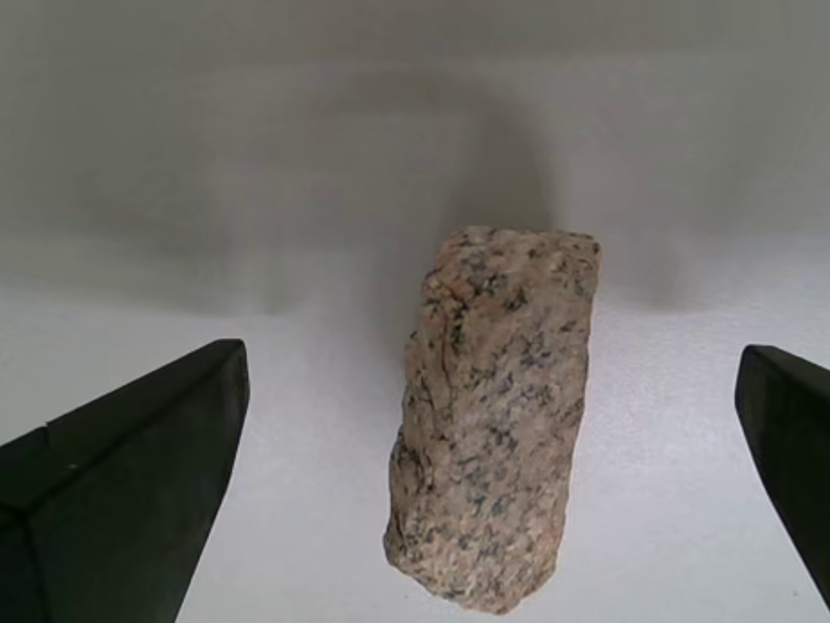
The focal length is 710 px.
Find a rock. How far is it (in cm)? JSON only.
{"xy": [499, 344], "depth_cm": 8.3}
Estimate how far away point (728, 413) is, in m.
0.130
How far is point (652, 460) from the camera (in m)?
0.133
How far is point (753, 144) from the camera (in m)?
0.115
